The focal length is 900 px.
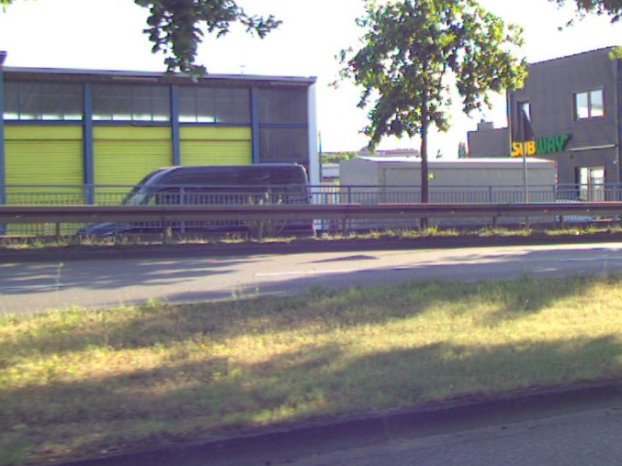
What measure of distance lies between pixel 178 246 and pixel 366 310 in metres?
8.31

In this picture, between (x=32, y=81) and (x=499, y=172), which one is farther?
(x=32, y=81)

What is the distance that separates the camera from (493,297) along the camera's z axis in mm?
9891

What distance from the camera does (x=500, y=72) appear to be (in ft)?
68.4

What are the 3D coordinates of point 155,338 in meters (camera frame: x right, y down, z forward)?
(-1.30, 0.84, 7.68)

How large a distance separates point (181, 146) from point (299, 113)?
4.98 meters

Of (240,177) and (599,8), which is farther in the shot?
(240,177)

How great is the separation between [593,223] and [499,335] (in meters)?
16.0

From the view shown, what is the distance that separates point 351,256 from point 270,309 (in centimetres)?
680

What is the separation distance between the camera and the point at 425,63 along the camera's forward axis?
2174 cm

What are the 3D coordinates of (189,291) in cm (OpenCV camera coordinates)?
(-148, 68, 1122)

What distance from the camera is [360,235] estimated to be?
61.4 feet

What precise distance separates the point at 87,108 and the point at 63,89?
39.0 inches

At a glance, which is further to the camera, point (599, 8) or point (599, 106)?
point (599, 106)

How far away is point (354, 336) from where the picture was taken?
7.77 metres

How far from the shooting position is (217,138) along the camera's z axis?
111ft

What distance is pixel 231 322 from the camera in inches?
333

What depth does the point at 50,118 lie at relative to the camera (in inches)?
1220

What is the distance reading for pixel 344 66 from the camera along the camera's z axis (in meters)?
20.7

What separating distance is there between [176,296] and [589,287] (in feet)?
16.0

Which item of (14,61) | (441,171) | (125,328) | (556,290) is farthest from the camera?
(14,61)

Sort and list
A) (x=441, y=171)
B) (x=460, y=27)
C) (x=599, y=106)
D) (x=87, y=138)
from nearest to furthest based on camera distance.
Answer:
1. (x=460, y=27)
2. (x=441, y=171)
3. (x=87, y=138)
4. (x=599, y=106)

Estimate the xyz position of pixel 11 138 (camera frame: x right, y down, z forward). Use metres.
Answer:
(-10.04, -3.07, 30.59)
